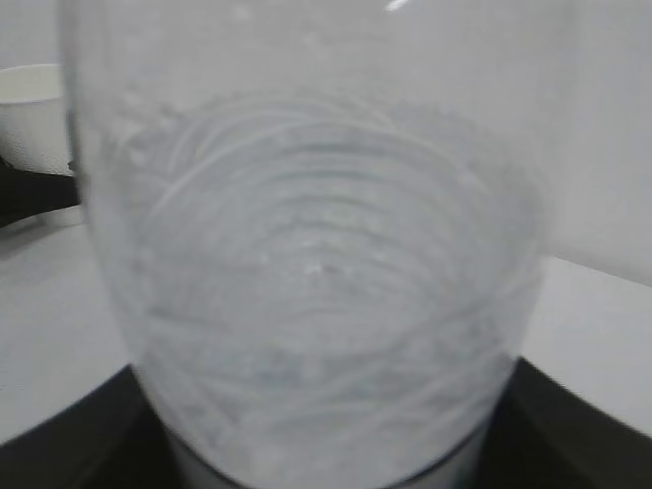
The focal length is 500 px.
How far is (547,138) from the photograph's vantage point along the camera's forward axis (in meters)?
0.380

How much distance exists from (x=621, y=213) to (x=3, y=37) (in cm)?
70.2

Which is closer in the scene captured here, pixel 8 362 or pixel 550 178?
pixel 8 362

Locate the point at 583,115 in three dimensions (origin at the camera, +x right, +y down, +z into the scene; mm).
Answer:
(186, -81, 368)

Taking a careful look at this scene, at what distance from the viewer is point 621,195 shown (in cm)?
38.5

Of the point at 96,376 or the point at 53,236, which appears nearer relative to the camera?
the point at 96,376

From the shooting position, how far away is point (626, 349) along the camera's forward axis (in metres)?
0.344

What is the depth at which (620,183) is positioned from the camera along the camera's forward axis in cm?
38.1

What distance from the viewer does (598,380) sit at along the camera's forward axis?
0.321m

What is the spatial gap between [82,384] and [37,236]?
0.599ft

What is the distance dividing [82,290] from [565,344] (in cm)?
35.0

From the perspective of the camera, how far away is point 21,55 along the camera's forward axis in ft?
2.026

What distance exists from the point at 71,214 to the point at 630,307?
0.471m

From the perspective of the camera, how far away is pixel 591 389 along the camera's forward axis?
1.034 ft

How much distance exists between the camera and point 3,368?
0.316 meters

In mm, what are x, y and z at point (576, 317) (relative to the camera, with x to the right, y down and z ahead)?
(181, 67, 369)

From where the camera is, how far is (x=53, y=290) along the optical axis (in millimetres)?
377

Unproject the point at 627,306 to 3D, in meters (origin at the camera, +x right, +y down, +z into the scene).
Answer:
(0.225, 0.060, 0.380)

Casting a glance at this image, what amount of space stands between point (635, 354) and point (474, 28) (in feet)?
0.823

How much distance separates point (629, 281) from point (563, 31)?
0.204 metres
